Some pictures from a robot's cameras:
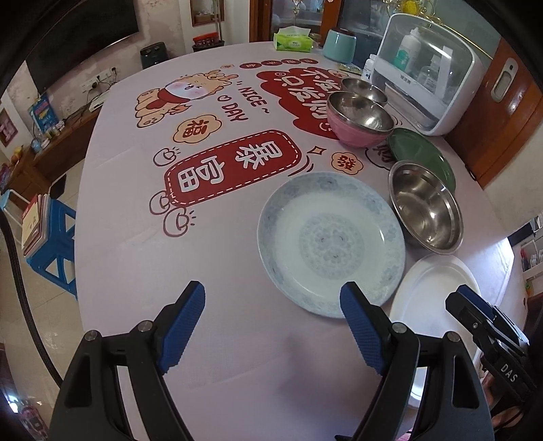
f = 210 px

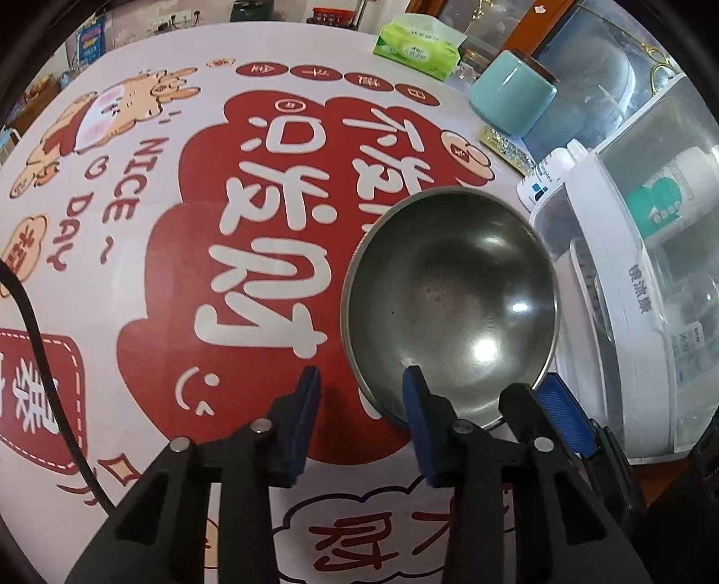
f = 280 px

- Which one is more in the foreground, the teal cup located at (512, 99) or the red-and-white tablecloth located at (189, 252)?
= red-and-white tablecloth
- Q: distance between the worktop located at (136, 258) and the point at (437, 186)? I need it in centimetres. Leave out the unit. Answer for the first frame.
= 46.0
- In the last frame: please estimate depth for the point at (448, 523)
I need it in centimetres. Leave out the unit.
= 13.1
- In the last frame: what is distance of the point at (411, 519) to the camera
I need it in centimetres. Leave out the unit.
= 12.8
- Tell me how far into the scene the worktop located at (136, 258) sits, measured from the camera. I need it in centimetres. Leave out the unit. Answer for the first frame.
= 22.8
